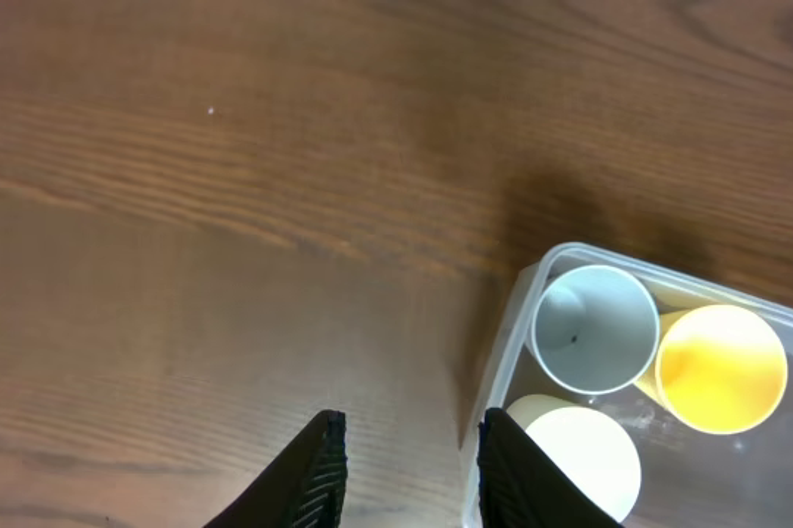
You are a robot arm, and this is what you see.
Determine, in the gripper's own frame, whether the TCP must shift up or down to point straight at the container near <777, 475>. down
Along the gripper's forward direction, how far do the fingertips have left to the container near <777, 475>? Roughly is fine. about 19 cm
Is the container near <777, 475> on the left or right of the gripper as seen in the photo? right
